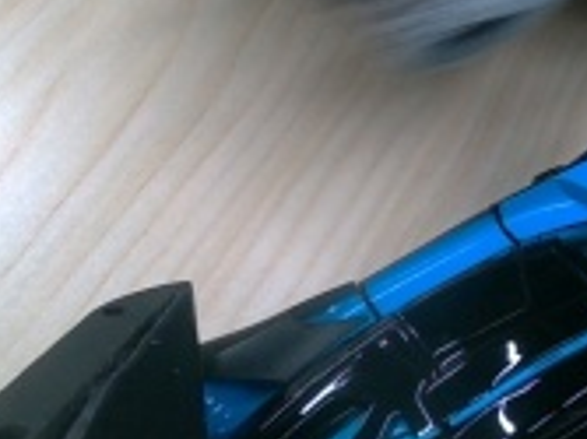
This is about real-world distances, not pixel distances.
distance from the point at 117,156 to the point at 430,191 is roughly 6.7 centimetres
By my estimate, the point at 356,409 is 8.7 centimetres from the camera.
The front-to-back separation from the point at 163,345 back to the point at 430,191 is 7.2 centimetres.
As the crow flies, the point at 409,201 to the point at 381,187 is 0.7 centimetres.
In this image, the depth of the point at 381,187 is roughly 15.6 centimetres.
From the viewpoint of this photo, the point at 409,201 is 15.3 centimetres away.
